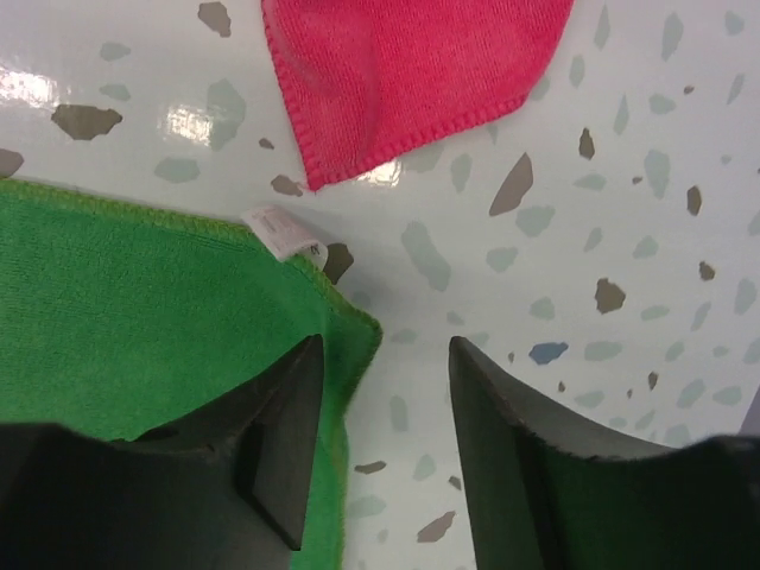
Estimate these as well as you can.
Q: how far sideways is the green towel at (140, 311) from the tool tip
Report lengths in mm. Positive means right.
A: -87
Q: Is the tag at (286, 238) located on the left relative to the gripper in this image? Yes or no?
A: Yes.
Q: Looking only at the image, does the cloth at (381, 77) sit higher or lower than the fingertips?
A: Higher.
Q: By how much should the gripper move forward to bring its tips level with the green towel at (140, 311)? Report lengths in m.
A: 0.018
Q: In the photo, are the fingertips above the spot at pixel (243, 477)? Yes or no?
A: Yes.
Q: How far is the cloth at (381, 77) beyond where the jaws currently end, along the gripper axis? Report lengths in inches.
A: 3.0
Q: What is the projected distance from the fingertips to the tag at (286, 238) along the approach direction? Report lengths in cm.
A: 3.3
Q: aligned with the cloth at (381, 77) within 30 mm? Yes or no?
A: No.
